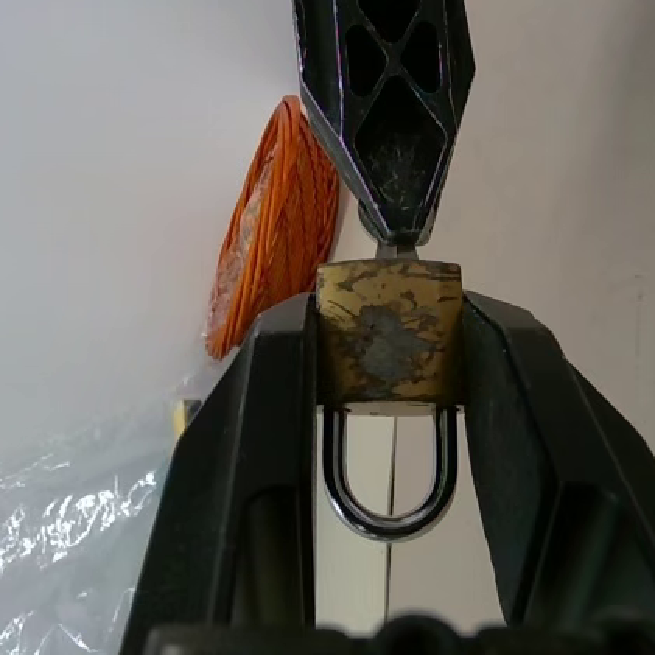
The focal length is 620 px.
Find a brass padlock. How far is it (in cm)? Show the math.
Location: (389, 329)
Endpoints: (389, 260), (389, 540)
Size in pixels = 540 - 260 = 280 px
Real size ≈ 4.3 cm
Distance = focal length * real size / size in pixels = 620 * 4.3 / 280 = 9.5 cm
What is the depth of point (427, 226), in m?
0.102
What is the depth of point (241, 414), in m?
0.066
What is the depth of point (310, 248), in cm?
52.7
